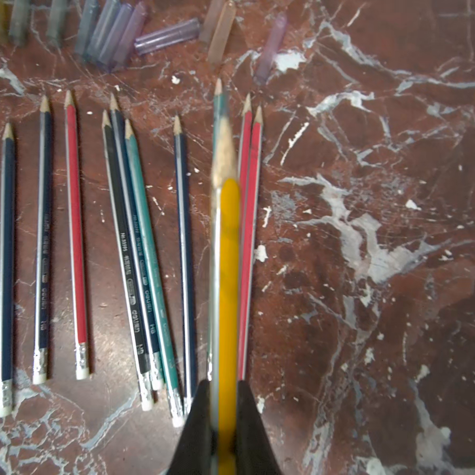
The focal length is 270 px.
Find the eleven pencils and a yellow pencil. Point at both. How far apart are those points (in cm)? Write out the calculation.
Eleven pencils: at (75, 230), depth ≈ 17.3 cm
Yellow pencil: at (228, 267), depth ≈ 6.5 cm
Gap across the image ≈ 9.7 cm
Depth gap = 17.3 - 6.5 = 10.8 cm
Distance = sqrt(gap across the image^2 + depth gap^2) = sqrt(9.7^2 + 10.8^2) = 14.5 cm
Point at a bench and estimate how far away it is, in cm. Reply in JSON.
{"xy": [425, 287], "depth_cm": 15.5}
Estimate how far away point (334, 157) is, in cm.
17.0
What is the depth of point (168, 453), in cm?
15.5
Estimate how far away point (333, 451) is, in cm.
14.8
